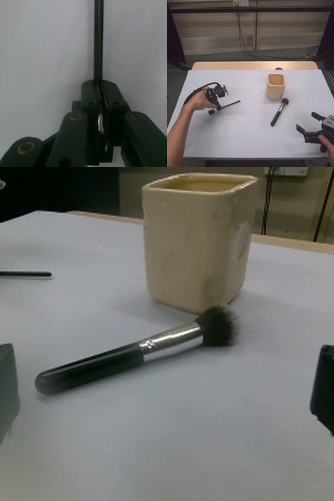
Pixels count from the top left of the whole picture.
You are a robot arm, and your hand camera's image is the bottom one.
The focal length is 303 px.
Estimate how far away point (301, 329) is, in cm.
25.6
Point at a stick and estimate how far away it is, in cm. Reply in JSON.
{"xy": [14, 273], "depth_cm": 38.6}
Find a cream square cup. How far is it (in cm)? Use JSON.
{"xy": [198, 241], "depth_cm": 23.9}
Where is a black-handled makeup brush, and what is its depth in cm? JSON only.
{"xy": [134, 355], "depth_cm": 22.4}
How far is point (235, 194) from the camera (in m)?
0.222
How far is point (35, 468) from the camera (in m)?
0.170
